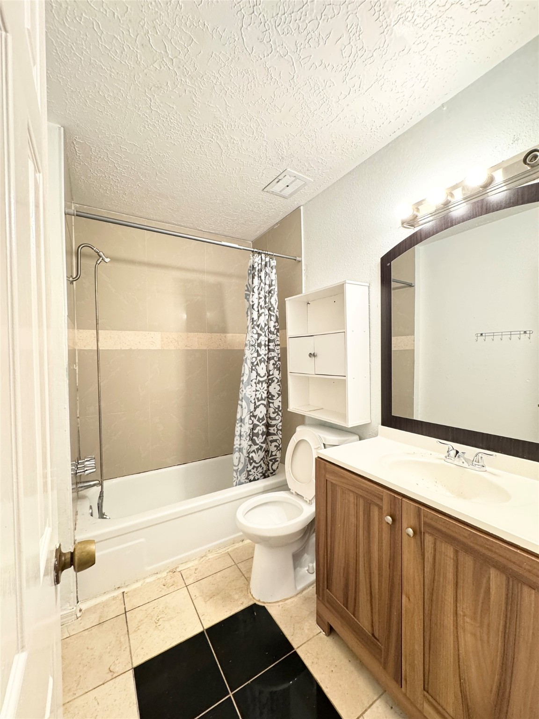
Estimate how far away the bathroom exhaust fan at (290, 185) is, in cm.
194.0
